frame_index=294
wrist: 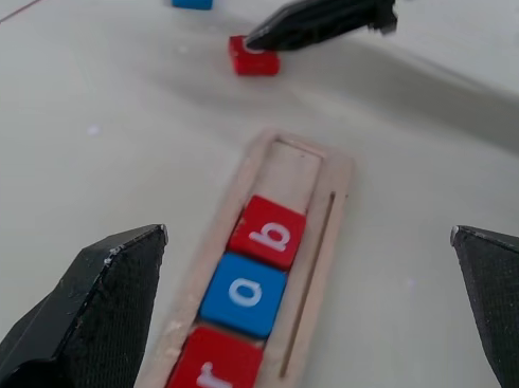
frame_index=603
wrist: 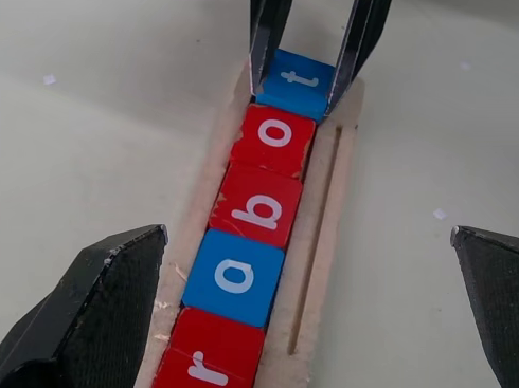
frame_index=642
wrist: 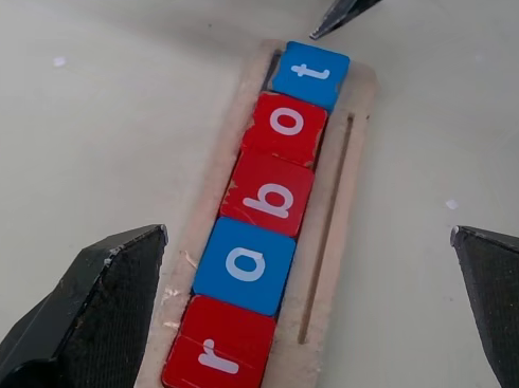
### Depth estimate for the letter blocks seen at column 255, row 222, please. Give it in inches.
Roughly 6.2 inches.

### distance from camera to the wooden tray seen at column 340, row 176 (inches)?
Roughly 6.7 inches.

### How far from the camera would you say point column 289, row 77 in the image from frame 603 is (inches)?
Its depth is about 7.5 inches.

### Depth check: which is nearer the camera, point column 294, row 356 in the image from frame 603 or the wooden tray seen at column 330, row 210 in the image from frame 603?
Point column 294, row 356 in the image from frame 603, by the look of it.

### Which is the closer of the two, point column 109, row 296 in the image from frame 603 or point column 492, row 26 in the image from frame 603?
That's point column 109, row 296 in the image from frame 603.

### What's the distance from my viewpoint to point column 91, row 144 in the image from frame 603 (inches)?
Somewhere near 6.9 inches.

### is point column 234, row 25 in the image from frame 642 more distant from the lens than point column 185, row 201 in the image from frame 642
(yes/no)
yes

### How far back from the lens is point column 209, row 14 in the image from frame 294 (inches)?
Approximately 11.7 inches.

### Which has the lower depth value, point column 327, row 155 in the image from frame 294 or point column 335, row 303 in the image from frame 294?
Point column 335, row 303 in the image from frame 294, I think.

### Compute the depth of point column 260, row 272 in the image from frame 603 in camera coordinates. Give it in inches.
Approximately 6.0 inches.

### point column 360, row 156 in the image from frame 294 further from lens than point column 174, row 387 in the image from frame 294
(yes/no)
yes

